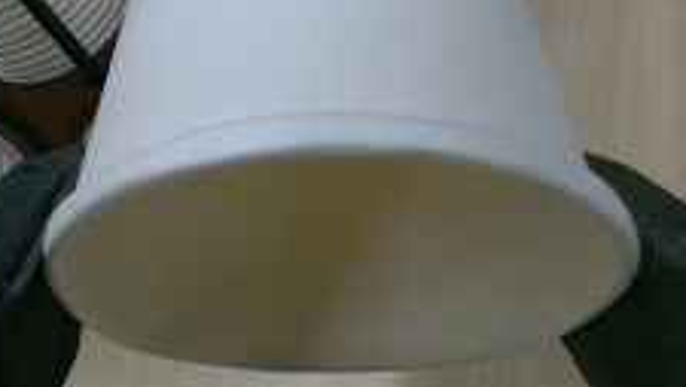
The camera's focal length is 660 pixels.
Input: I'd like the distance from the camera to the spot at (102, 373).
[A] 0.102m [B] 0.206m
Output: B
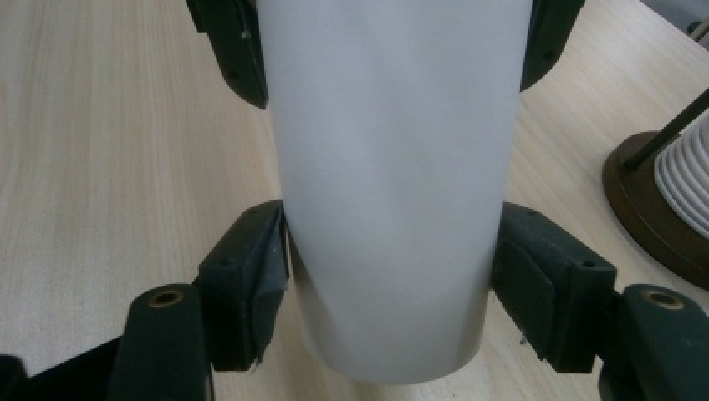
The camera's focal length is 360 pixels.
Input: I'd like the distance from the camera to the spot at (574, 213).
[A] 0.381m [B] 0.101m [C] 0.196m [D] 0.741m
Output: C
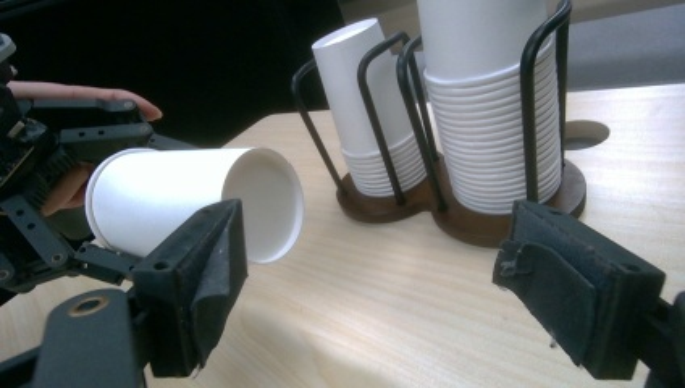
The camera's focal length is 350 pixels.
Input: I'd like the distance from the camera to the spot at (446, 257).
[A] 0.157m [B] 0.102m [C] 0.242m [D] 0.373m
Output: C
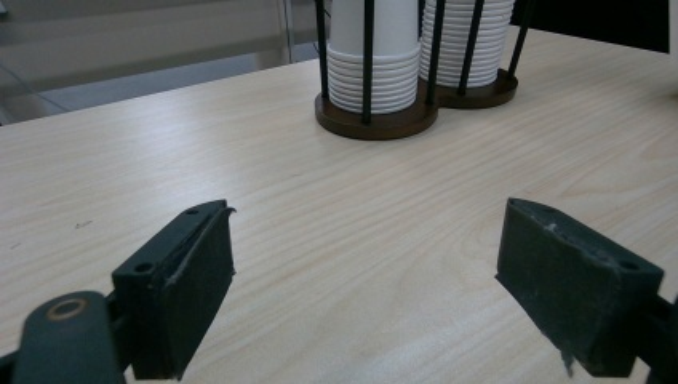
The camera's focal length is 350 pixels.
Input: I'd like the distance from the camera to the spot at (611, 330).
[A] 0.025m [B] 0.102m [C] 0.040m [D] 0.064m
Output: D
